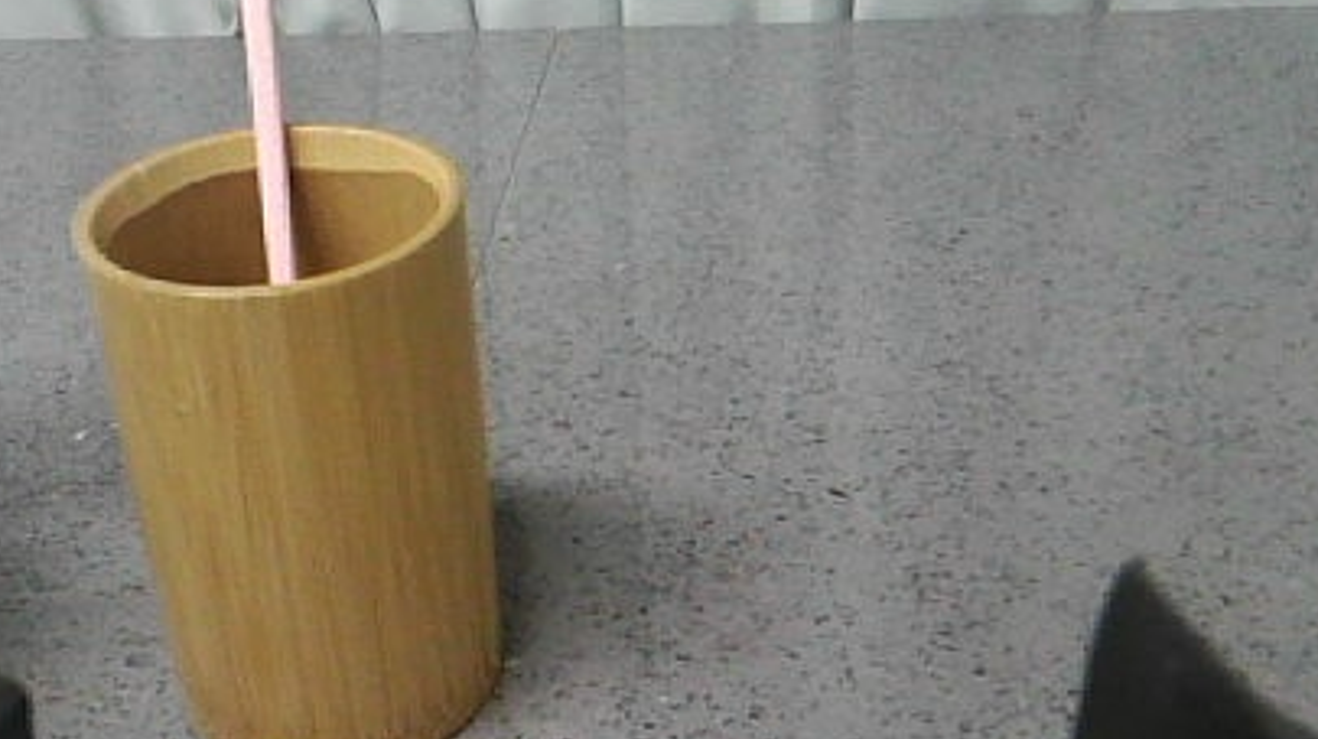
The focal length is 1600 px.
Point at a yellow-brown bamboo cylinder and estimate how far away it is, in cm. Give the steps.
Pixel: (301, 421)
Opposite edges: (133, 486), (481, 417)
Apparent size = √((481 − 133)² + (486 − 417)²) = 355 px
Physical size ≈ 7.6 cm
Depth = focal length × physical size ÷ apparent size = 1600 × 7.6 ÷ 355 = 34.3 cm
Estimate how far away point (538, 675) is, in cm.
39.5
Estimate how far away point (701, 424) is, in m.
0.481
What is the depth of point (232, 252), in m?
0.373
